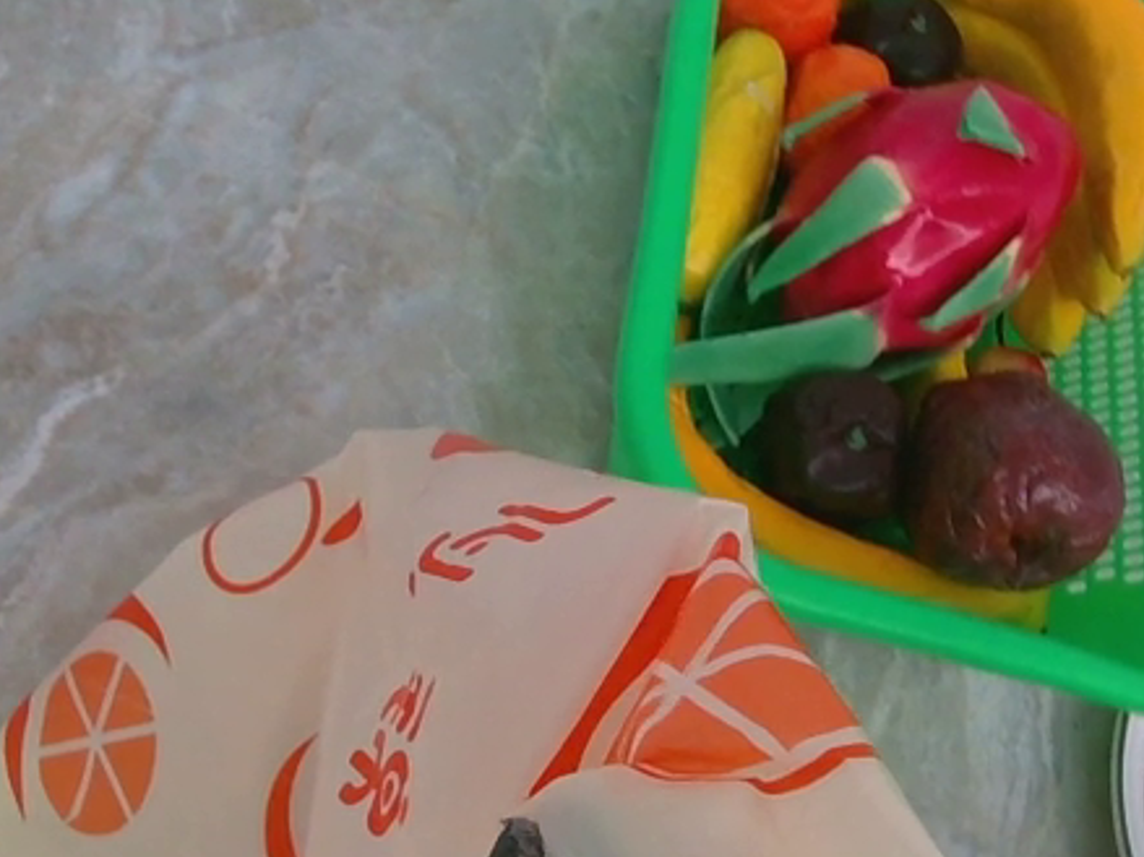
<question>Exceeds 0.083 meters in width: the dark maroon fruit @ [832, 428]? Write 1 for yes and 0 for no.</question>
<answer>0</answer>
